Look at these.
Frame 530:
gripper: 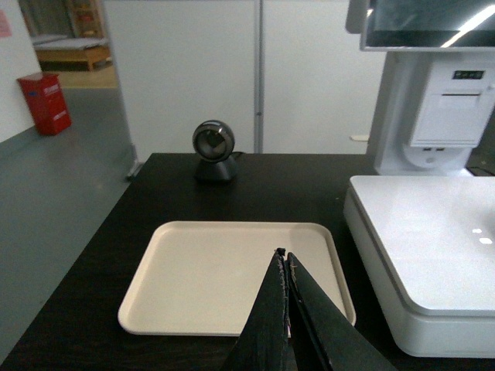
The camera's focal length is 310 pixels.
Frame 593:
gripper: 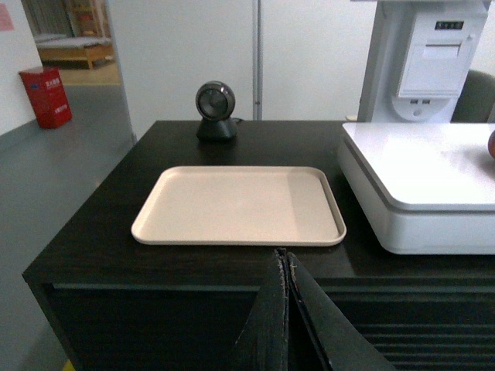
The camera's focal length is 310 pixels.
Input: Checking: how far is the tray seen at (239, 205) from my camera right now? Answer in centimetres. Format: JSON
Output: {"estimate_cm": 51.9}
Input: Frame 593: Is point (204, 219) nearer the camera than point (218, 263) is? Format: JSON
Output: {"estimate": false}
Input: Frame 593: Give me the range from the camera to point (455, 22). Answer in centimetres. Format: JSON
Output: {"estimate_cm": 55.0}
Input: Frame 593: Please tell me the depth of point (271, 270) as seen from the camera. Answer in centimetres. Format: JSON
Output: {"estimate_cm": 8.9}
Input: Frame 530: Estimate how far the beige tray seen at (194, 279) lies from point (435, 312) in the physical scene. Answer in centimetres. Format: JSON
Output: {"estimate_cm": 31.4}
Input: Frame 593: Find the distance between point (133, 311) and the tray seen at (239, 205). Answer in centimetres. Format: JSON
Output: {"estimate_cm": 22.1}
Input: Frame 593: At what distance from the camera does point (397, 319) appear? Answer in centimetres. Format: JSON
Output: {"estimate_cm": 40.7}
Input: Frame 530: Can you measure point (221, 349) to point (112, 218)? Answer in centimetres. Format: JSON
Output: {"estimate_cm": 35.5}
